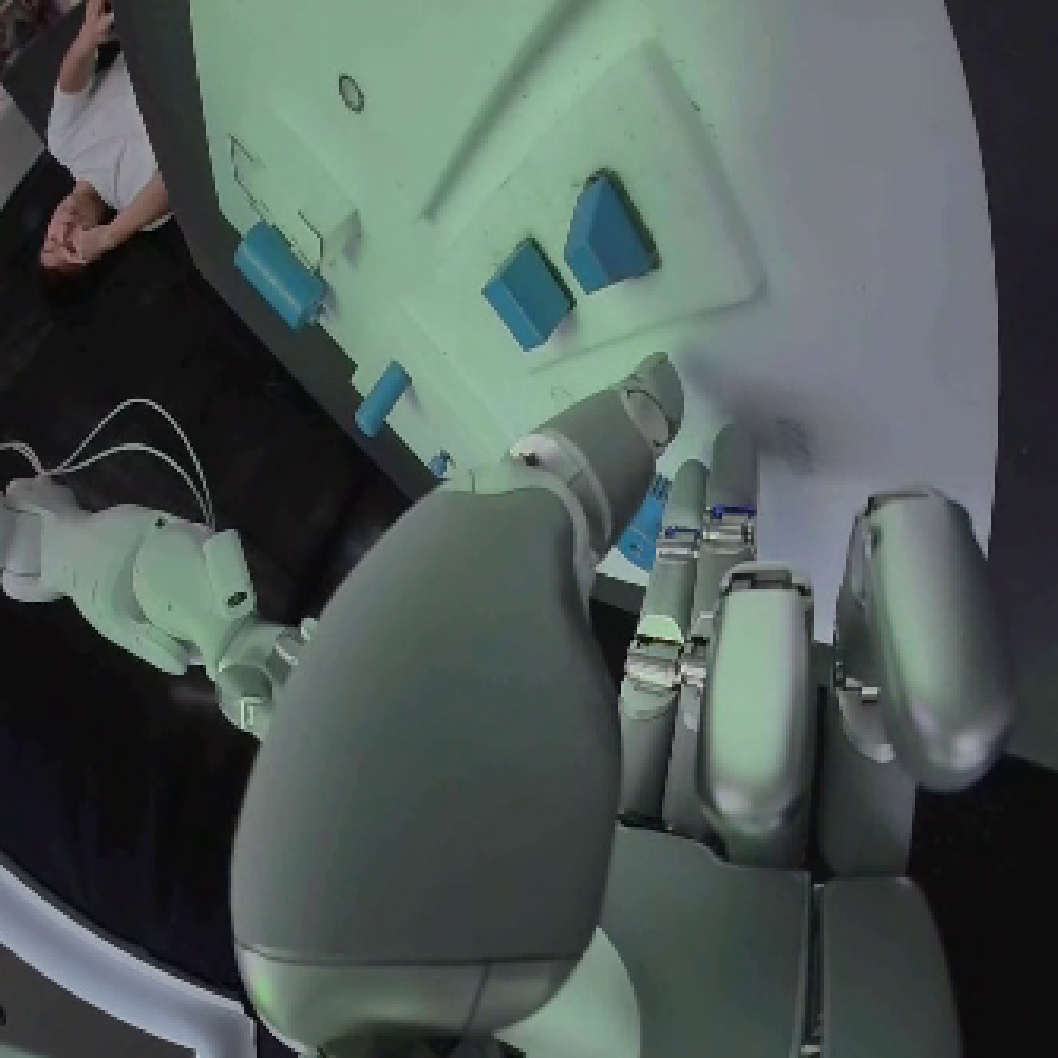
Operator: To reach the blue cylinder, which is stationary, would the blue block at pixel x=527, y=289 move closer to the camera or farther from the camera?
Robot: farther
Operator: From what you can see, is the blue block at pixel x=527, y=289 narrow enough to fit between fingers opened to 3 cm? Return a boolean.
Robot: True
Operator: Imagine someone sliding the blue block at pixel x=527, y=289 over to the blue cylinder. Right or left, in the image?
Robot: left
